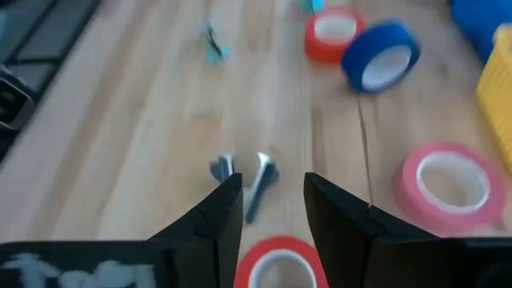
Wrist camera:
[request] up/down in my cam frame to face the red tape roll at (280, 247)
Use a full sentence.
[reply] Go down to aim at the red tape roll at (280, 247).
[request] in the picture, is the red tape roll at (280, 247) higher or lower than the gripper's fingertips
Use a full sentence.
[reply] The red tape roll at (280, 247) is lower in the picture.
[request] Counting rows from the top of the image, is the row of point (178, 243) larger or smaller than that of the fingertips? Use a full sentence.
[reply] The row number is larger for point (178, 243).
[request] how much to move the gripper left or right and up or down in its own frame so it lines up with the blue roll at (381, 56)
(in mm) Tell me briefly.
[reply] Go 93 millimeters right and 48 millimeters up.
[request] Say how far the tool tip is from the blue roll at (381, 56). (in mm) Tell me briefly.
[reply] 165 millimeters.
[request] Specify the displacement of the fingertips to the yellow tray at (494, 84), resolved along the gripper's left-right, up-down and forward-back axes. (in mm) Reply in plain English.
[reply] To get to the yellow tray at (494, 84): 176 millimeters right, 28 millimeters up and 109 millimeters forward.
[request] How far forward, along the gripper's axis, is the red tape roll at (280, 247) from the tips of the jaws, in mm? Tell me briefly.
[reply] I'd say 40 millimeters.
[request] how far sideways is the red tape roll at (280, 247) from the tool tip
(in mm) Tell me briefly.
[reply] Roughly 6 millimeters right for the red tape roll at (280, 247).
